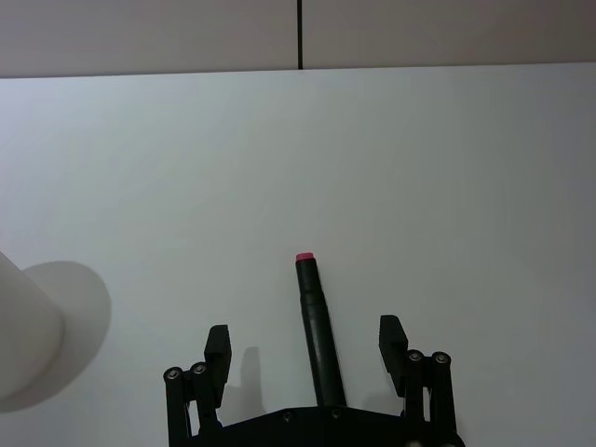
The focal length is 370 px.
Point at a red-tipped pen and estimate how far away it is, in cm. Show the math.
Pixel: (309, 290)
Edge pixels: (306, 332), (331, 327)
Span in the image = sqrt((331 - 306)^2 + (332 - 327)^2) = 25 px
Actual span ≈ 1.6 cm
Distance = focal length * actual span / span in the image = 370 * 1.6 / 25 = 23.7 cm
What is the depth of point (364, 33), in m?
0.36
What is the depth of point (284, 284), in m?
0.27
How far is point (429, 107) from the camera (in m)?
0.35
